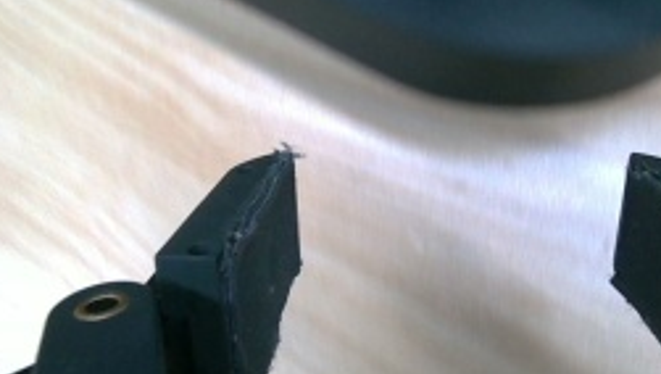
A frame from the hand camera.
distance camera point 146,56
Use centimeters. Number only.
16.5
Under 30 cm from the camera, point 98,233? Return a boolean.
True
the depth at point 404,6 in centimeters? Number only.
15.5
i need the depth for point 625,72
Use centimeters. Number only.
12.7
If I'm looking through this camera, how far away is point 43,248 in centimeters? Number only.
15.1
Need depth of point 588,148 from the camera. Use centimeters. Number only.
13.7
How long would a straight line from point 588,148 to point 625,72 be in centimeters? Number only.
2.1
